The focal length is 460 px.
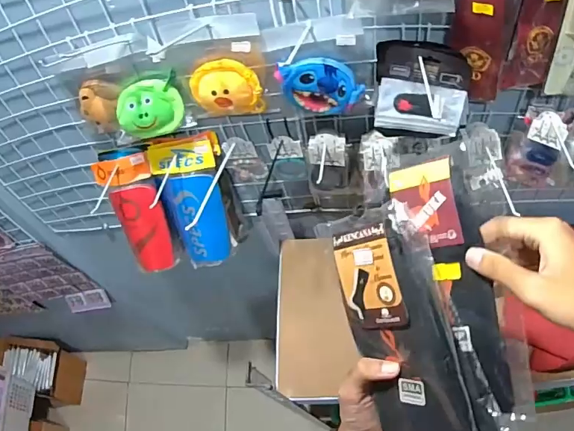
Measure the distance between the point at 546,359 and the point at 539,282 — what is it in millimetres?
491

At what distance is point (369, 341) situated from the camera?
14.15 inches

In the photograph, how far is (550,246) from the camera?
0.888ft

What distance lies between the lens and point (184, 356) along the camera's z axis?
1559 mm

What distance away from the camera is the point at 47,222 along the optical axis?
0.891m

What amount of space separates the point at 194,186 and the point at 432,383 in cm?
46.5

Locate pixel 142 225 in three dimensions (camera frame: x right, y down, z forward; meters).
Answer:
(-0.233, 0.012, 0.711)

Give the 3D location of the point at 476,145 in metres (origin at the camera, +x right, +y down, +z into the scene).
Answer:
(0.250, -0.098, 0.576)

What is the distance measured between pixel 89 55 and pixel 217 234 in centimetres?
34.0

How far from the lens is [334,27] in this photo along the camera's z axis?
474 mm

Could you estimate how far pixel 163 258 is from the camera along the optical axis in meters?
0.729

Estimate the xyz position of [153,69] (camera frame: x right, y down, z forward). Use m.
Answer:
(-0.174, -0.183, 0.546)

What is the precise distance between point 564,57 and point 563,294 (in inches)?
12.71

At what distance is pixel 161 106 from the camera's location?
1.840 feet

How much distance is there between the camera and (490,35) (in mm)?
426

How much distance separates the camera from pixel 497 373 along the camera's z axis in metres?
0.312
